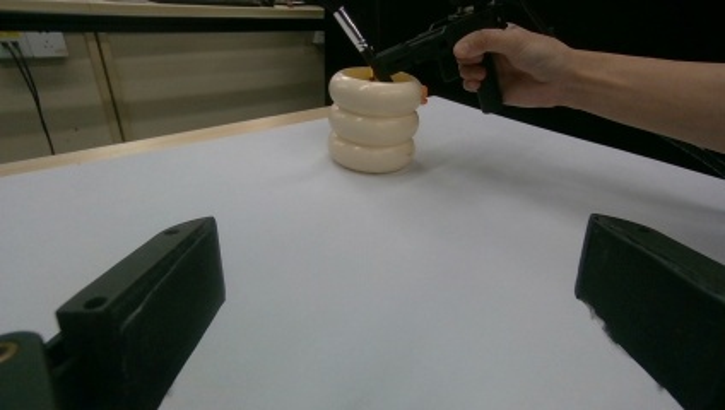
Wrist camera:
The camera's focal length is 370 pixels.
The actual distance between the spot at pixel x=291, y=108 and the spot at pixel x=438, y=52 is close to 158.3 cm.
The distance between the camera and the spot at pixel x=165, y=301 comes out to 6.8 cm.
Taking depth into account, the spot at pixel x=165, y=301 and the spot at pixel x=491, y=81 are 40.4 cm apart.
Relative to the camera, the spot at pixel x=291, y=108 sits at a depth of 185.5 cm.
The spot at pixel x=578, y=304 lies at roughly 25.8 cm from the camera.
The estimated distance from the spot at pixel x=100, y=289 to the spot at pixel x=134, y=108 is 157.9 cm.
